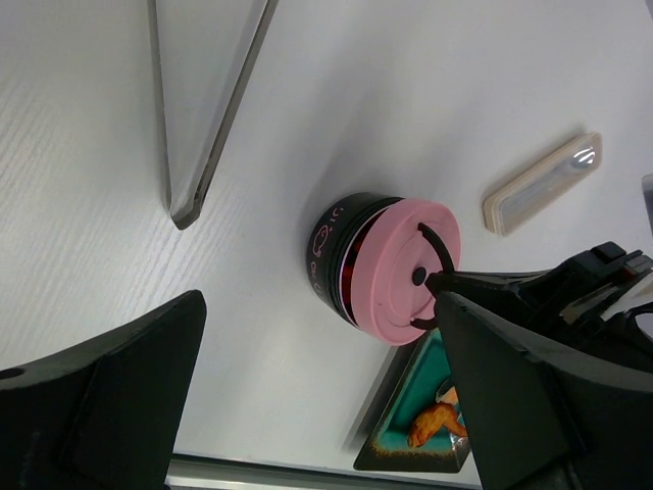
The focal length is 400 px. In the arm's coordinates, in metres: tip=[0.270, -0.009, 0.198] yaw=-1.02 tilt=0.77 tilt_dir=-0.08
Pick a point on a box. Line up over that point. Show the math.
Box: at (342, 256)
Where the gripper would land: (203, 214)
Gap right in the picture ≈ 0.092 m
Gap up in the picture ≈ -0.030 m
Picture right, in the arm's axes = (cos(yaw), sin(yaw)) = (cos(-1.02), sin(-1.02)) = (0.523, -0.852)
Picture up, in the arm's axes = (-sin(yaw), cos(yaw)) = (0.852, 0.523)
Move = gap right · picture right + gap up · picture up = 0.092 · (0.523, -0.852) + (-0.030) · (0.852, 0.523) = (0.023, -0.094) m
Target = tip + move = (0.270, -0.009) + (0.023, -0.094) = (0.293, -0.103) m
Distance to move = √(0.023² + (-0.094)²) = 0.097 m
Lined up before the move (within 0.02 m)? 0.097 ≥ 0.02, so no
